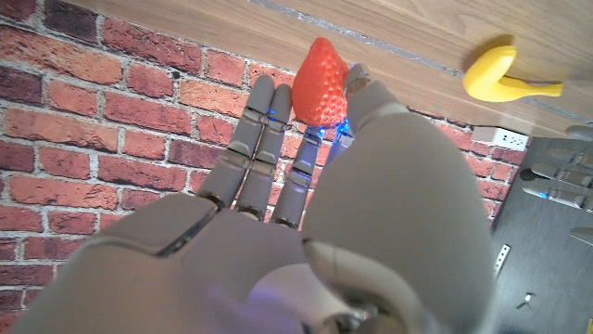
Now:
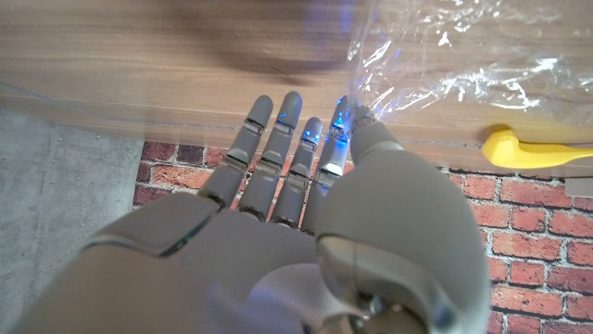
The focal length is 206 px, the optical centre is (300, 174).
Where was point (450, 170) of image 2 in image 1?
hidden
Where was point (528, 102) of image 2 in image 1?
out of view
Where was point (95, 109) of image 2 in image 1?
out of view
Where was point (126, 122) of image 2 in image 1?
out of view
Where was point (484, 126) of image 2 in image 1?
[489, 36]
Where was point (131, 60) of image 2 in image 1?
out of view
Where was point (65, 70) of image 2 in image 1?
out of view
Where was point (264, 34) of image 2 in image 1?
out of view
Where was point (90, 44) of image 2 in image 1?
out of view
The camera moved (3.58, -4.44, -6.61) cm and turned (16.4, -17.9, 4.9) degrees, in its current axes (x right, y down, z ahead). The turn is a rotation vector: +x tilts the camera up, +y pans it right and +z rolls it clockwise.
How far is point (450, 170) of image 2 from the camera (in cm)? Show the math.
In image 1: hidden, so can't triangulate
Depth by eye ≈ 59.9 cm
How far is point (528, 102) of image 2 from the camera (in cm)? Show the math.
In image 1: out of view, so can't triangulate
Depth by eye ≈ 17.1 cm
